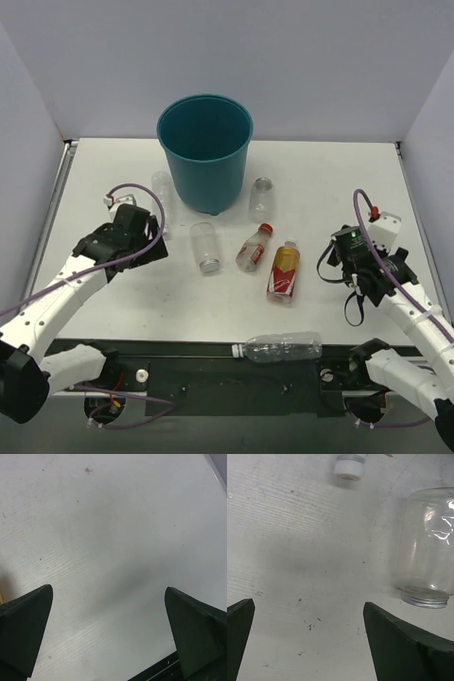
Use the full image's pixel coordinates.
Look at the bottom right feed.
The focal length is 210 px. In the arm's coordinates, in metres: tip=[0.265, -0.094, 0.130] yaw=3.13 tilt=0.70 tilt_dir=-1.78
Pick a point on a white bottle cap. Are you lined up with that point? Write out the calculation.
White bottle cap: at (349, 467)
Going straight down, the gripper lands at: (297, 576)
Gap right in the image: about 0.058 m
Gap up in the image: about 0.126 m
Image right, in the arm's axes = (cos(yaw), sin(yaw)) = (cos(3.13), sin(3.13)) = (-1.000, 0.012)
Image up, in the arm's axes = (-sin(yaw), cos(yaw)) = (-0.012, -1.000)
Move = gap right * image right + gap up * image up = 0.058 * (-1.000, 0.012) + 0.126 * (-0.012, -1.000) = (-0.060, -0.125) m
Goal = tip + move = (0.265, -0.094) + (-0.060, -0.125) = (0.205, -0.219) m
Distance to move = sqrt((-0.060)^2 + (-0.125)^2) = 0.139 m
Lined up (within 0.02 m)? 0.139 >= 0.02, so no
